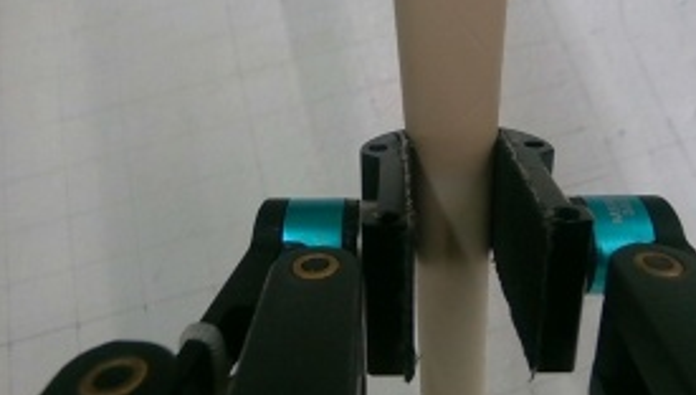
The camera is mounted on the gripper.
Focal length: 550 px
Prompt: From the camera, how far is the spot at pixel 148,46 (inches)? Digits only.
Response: 8.8

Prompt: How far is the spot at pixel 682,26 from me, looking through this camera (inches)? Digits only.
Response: 7.9

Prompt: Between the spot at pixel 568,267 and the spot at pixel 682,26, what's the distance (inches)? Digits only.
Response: 7.0

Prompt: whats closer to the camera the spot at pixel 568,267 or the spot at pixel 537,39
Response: spot at pixel 568,267

